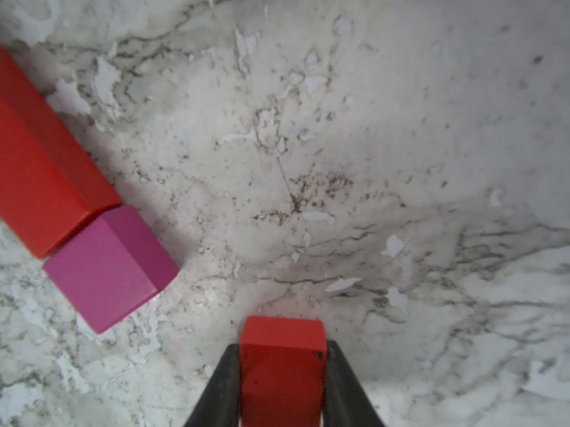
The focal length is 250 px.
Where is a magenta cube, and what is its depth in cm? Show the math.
Pixel: (111, 267)
Opposite edges: (82, 230), (140, 306)
Apparent size = sqrt((140 - 82)^2 + (306 - 230)^2) = 96 px
Real size: about 2.9 cm
Depth = focal length * real size / apparent size = 250 * 2.9 / 96 = 7.6 cm
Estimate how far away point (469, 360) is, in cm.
9.3
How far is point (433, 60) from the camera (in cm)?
7.4
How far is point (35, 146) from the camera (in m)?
0.072
